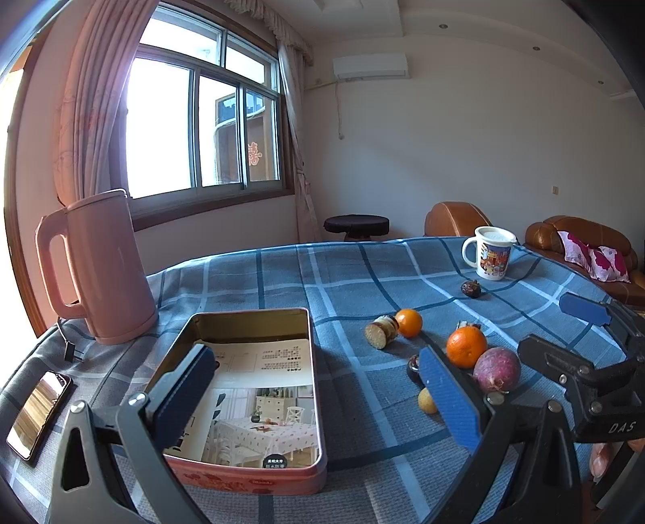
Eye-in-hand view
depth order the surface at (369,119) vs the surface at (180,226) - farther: The surface at (369,119)
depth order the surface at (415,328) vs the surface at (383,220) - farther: The surface at (383,220)
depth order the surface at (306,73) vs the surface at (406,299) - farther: The surface at (306,73)
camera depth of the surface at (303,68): 6.6 ft
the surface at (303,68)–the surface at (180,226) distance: 7.4 ft
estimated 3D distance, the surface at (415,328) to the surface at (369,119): 8.4 ft
